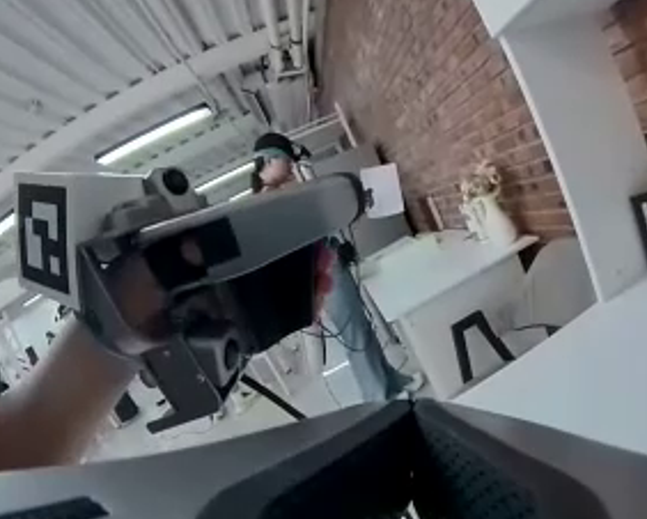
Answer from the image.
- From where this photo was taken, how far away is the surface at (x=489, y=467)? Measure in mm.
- That's 66 mm.
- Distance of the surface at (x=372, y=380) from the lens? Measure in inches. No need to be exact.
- The depth is 69 in.
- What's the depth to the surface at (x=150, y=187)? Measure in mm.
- 204 mm, roughly.
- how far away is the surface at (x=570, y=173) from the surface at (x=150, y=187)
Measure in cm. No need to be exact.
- Roughly 57 cm in a straight line.
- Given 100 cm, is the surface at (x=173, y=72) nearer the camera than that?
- No.
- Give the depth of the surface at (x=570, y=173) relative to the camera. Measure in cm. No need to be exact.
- Roughly 46 cm from the viewpoint.
